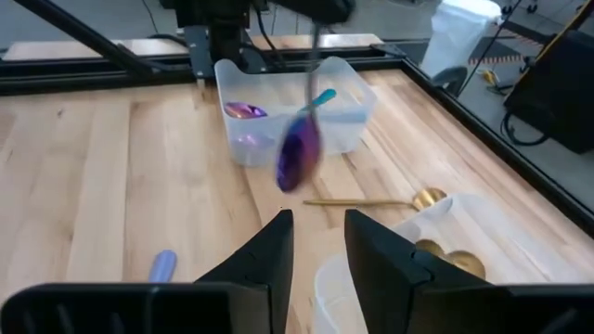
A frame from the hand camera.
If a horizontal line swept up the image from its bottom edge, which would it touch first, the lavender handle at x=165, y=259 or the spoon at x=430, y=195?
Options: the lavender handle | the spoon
the lavender handle
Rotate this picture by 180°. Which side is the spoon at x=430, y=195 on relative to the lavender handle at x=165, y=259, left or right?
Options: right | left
left
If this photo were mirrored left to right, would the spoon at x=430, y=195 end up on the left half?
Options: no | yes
yes
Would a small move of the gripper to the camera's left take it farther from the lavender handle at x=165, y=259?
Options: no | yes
no
